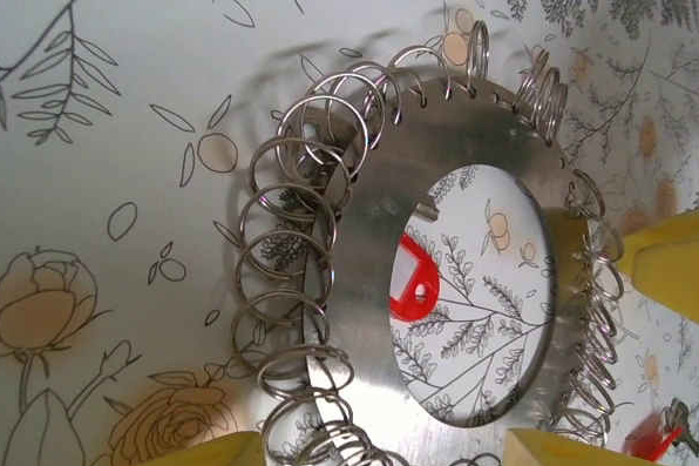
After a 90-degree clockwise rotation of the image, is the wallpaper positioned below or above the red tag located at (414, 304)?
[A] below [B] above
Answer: B
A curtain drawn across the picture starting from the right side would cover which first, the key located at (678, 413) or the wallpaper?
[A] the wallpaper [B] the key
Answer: B
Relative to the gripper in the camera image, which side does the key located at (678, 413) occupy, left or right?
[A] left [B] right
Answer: B
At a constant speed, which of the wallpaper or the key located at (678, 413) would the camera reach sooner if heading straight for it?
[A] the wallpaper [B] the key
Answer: A
